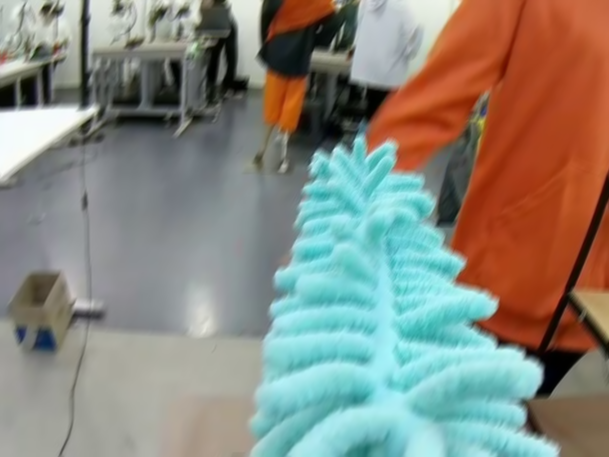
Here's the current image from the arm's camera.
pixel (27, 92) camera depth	4.01 meters
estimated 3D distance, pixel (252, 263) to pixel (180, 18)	3.11 meters
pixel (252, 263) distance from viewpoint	2.40 meters
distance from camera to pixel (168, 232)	2.63 meters
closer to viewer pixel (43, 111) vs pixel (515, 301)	Pixel (515, 301)
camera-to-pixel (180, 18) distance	4.26 meters
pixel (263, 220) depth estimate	2.84 meters
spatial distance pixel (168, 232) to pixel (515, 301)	2.25 meters
